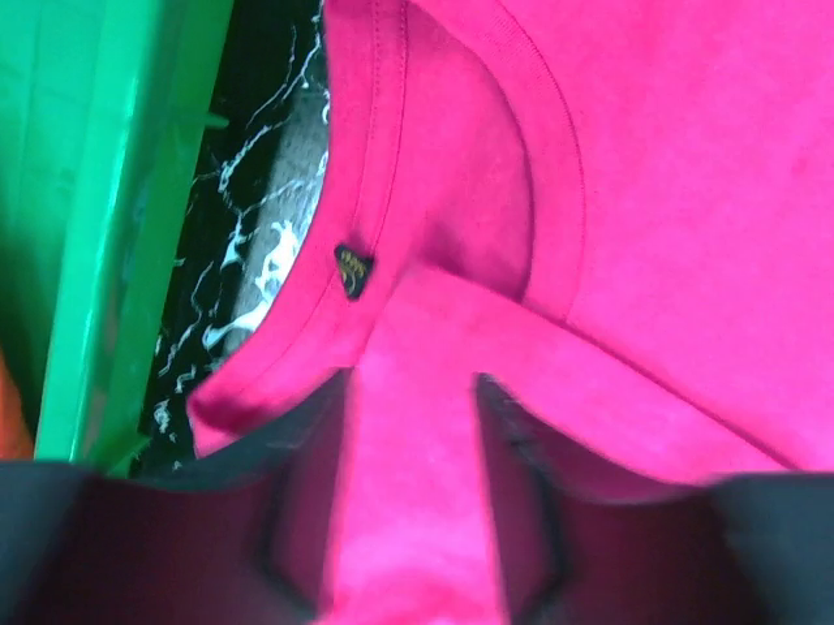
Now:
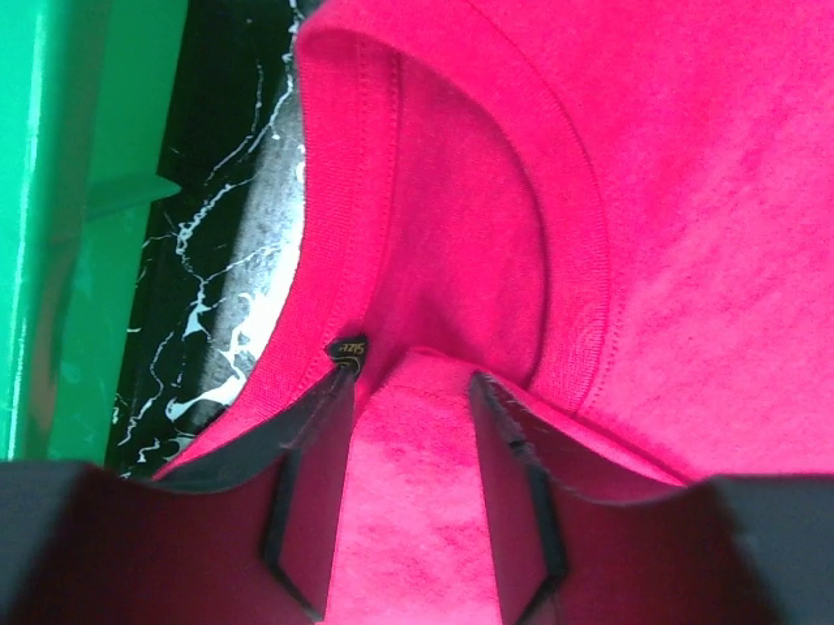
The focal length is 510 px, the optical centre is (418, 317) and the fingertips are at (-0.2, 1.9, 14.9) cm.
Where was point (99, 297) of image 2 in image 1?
[152, 232]
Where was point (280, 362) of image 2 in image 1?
[305, 282]
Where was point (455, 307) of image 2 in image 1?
[456, 228]
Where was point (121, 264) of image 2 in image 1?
[172, 201]
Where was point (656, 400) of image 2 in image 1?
[631, 310]
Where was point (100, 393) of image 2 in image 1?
[146, 323]
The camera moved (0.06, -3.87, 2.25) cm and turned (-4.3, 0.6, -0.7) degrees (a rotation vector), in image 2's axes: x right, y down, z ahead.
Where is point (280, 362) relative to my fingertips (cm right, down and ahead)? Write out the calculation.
Same point in image 1: (305, 282)
Lens distortion: small
With the camera's turn undone = (305, 282) rotated by (4.3, -0.6, 0.7) degrees = (299, 242)
Parallax in y = 242 - 362 = -120 px
Pixels from centre = 242 - 317 = -75 px
Depth = (focal length · move down - pixels from centre · move ahead) / parallax = (510 · (-3.87) - (-75) · 2.25) / (-120) = (-1973.7 - (-168.75)) / (-120) = -1804.95 / (-120) = 15.0 cm
Right of the camera = (x - centre x) · depth / focal length = (280 - 418) · 15.0 / 510 = -4.1 cm
Down from the camera = (y - centre y) · depth / focal length = (362 - 317) · 15.0 / 510 = 1.3 cm
From the fingertips = (right, down, depth) - fingertips = (-4.1, 1.3, 15.0) - (-0.2, 1.9, 14.9) = (-3.9, -0.6, 0.1) cm
Between the fingers? maybe
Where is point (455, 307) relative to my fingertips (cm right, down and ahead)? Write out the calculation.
Same point in image 1: (456, 228)
Lens distortion: small
With the camera's turn undone = (456, 228) rotated by (4.3, -0.6, 0.7) degrees = (453, 188)
Parallax in y = 188 - 307 = -119 px
Pixels from centre = 188 - 317 = -129 px
Depth = (focal length · move down - pixels from centre · move ahead) / parallax = (510 · (-3.87) - (-129) · 2.25) / (-119) = (-1973.7 - (-290.25)) / (-119) = -1683.45 / (-119) = 14.1 cm
Right of the camera = (x - centre x) · depth / focal length = (455 - 418) · 14.1 / 510 = 1.0 cm
Down from the camera = (y - centre y) · depth / focal length = (307 - 317) · 14.1 / 510 = -0.3 cm
From the fingertips = (right, down, depth) - fingertips = (1.0, -0.3, 14.1) - (-0.2, 1.9, 14.9) = (1.2, -2.2, -0.8) cm
Between the fingers? no
